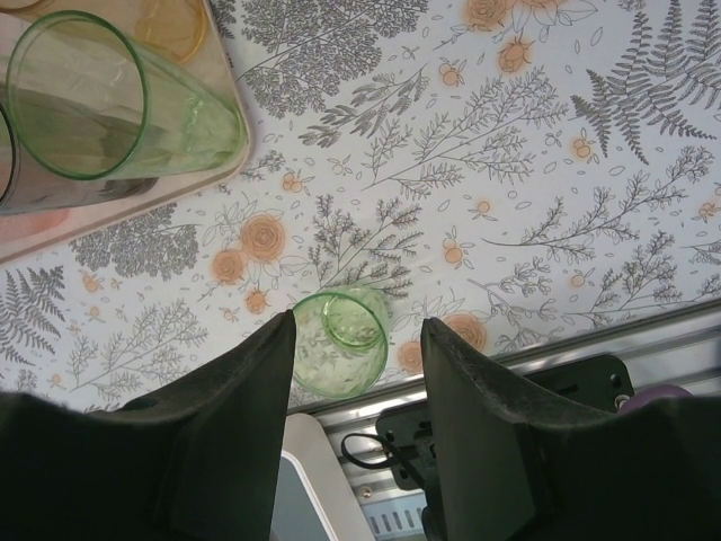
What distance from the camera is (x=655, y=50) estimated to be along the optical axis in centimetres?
29.6

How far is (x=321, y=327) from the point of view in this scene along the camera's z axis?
1.224 ft

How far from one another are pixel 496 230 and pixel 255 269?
0.199 meters

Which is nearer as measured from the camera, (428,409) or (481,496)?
(481,496)

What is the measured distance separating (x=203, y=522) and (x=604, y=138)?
33.7 centimetres

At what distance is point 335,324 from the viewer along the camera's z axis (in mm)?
369

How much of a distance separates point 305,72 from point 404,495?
36.1 centimetres

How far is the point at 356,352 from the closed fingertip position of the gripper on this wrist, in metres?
0.226

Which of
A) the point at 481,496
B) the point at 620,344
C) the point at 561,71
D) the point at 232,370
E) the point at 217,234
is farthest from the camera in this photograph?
the point at 217,234

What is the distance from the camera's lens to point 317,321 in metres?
0.372

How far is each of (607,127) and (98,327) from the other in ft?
1.518

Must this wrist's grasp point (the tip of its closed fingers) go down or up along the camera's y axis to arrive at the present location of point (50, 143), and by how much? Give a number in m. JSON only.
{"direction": "up", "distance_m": 0.089}

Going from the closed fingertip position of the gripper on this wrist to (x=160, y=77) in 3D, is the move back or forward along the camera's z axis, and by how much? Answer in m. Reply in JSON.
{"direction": "forward", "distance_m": 0.085}

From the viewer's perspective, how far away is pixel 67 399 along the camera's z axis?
0.438 metres

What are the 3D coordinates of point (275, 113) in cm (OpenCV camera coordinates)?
(-6.9, -12.3, 35.1)

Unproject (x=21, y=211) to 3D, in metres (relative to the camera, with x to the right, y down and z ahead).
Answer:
(-0.202, -0.034, 0.260)

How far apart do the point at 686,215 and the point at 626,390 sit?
0.439 feet

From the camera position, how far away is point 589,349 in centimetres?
33.7

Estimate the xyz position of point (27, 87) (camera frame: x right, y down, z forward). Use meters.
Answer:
(-0.181, -0.098, 0.237)

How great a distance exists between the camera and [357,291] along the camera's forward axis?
345 mm

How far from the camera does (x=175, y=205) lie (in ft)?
1.248

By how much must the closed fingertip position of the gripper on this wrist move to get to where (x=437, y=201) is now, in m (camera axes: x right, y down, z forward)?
(0.059, -0.071, 0.190)

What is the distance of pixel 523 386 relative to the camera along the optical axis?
0.286 ft

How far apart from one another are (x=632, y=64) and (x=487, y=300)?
19.1 centimetres

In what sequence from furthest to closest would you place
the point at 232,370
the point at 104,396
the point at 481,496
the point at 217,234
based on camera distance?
1. the point at 104,396
2. the point at 217,234
3. the point at 232,370
4. the point at 481,496

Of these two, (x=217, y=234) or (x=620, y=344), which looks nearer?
(x=620, y=344)

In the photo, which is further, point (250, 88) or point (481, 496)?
point (250, 88)
